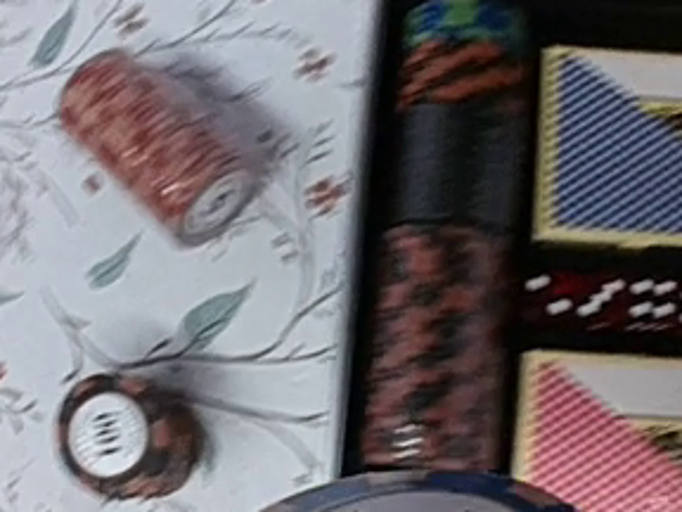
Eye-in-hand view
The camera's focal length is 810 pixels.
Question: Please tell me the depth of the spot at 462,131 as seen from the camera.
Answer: The estimated depth of the spot at 462,131 from the camera is 23.1 centimetres.

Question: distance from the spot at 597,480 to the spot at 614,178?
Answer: The distance separating the spot at 597,480 and the spot at 614,178 is roughly 9.1 centimetres.

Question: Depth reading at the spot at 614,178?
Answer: The z-distance from the camera to the spot at 614,178 is 23.5 centimetres.

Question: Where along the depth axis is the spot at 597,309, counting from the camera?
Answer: The spot at 597,309 is at a depth of 23.3 centimetres.

